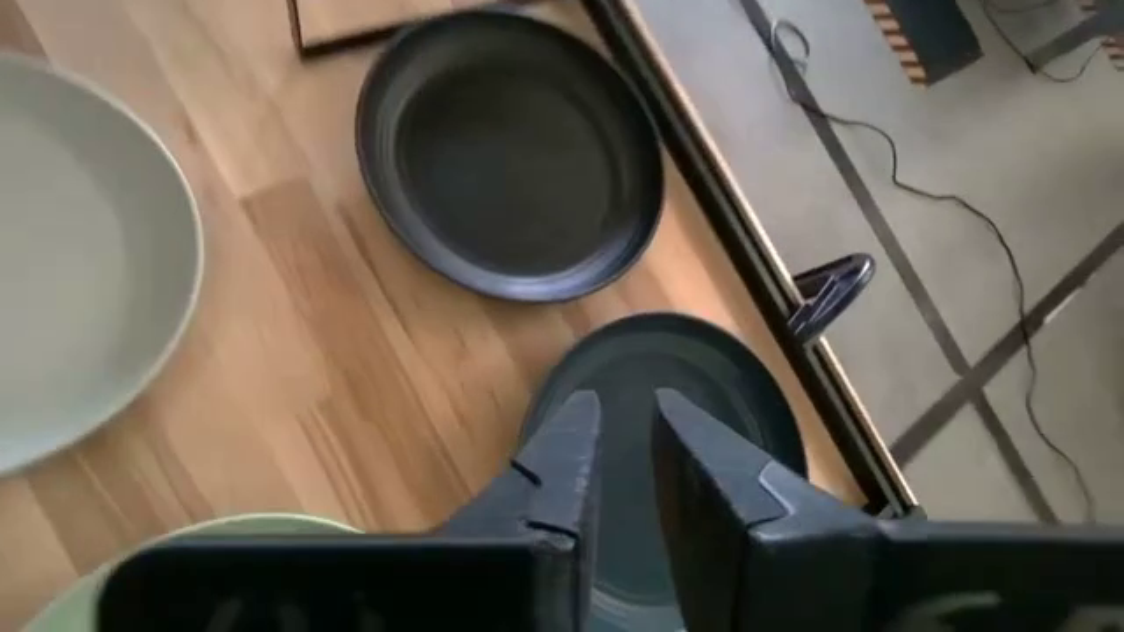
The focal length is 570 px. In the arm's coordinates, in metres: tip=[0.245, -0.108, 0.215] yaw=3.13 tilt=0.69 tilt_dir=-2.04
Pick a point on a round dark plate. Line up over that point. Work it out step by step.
Round dark plate: at (510, 143)
Going straight down, the gripper lands at: (448, 445)
Error right in the image: about 0.028 m
Error up in the image: about 0.192 m
Image right, in the arm's axes = (cos(yaw), sin(yaw)) = (cos(3.13), sin(3.13)) = (-1.000, 0.012)
Image up, in the arm's axes = (-sin(yaw), cos(yaw)) = (-0.012, -1.000)
Move = error right * image right + error up * image up = 0.028 * (-1.000, 0.012) + 0.192 * (-0.012, -1.000) = (-0.030, -0.192) m
Goal = tip + move = (0.245, -0.108) + (-0.030, -0.192) = (0.215, -0.300) m
Distance to move = sqrt((-0.030)^2 + (-0.192)^2) = 0.194 m
Lined up already (within 0.02 m)? 0.194 >= 0.02, so no
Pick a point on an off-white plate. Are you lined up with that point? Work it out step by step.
Off-white plate: at (99, 216)
Going straight down, the gripper lands at: (448, 445)
Error right in the image: about -0.179 m
Error up in the image: about 0.107 m
Image right, in the arm's axes = (cos(yaw), sin(yaw)) = (cos(3.13), sin(3.13)) = (-1.000, 0.012)
Image up, in the arm's axes = (-sin(yaw), cos(yaw)) = (-0.012, -1.000)
Move = error right * image right + error up * image up = -0.179 * (-1.000, 0.012) + 0.107 * (-0.012, -1.000) = (0.178, -0.109) m
Goal = tip + move = (0.245, -0.108) + (0.178, -0.109) = (0.423, -0.217) m
Distance to move = sqrt(0.178^2 + (-0.109)^2) = 0.209 m
Lined up (within 0.02 m)? 0.209 >= 0.02, so no
